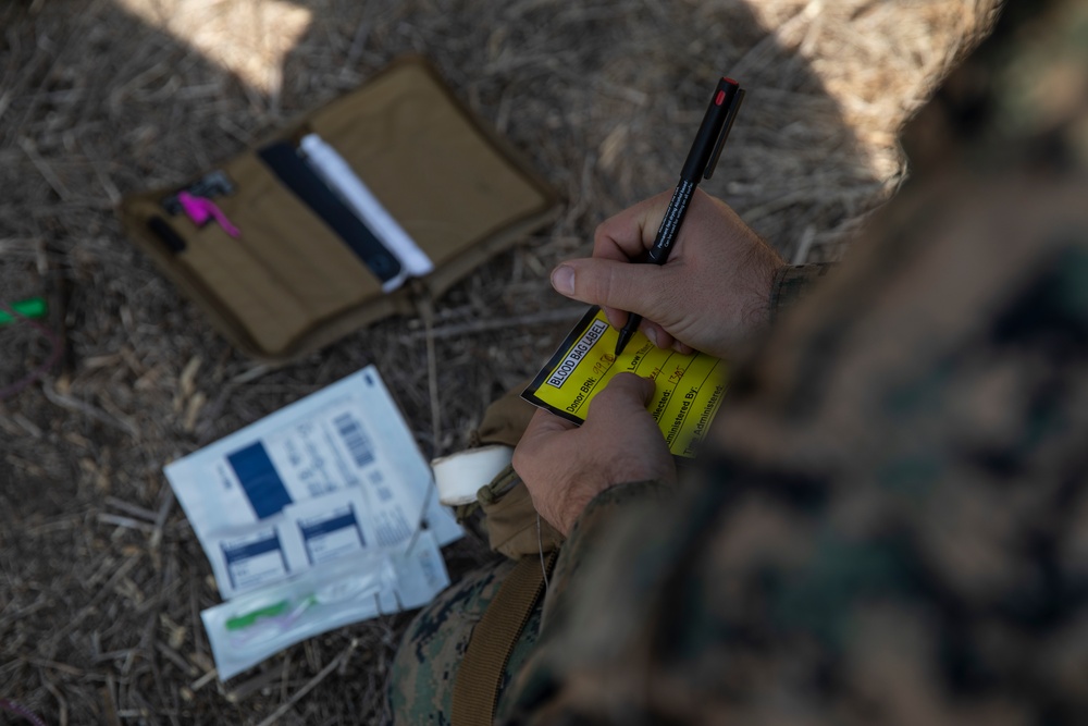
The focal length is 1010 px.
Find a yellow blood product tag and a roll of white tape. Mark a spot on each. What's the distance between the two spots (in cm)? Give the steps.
Yellow blood product tag: pixel (639, 357), depth: about 53.2 cm
Roll of white tape: pixel (468, 472), depth: about 56.5 cm
Offset across the image: about 11.2 cm
Depth offset = 56.5 - 53.2 = 3.3 cm
Straight-line distance = sqrt(offset across the image^2 + depth offset^2) = sqrt(11.2^2 + 3.3^2) = 11.7 cm
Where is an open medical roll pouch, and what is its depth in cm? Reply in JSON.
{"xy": [324, 224], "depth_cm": 78.8}
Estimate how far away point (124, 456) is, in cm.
76.2
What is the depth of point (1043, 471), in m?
0.28
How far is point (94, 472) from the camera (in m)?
0.76
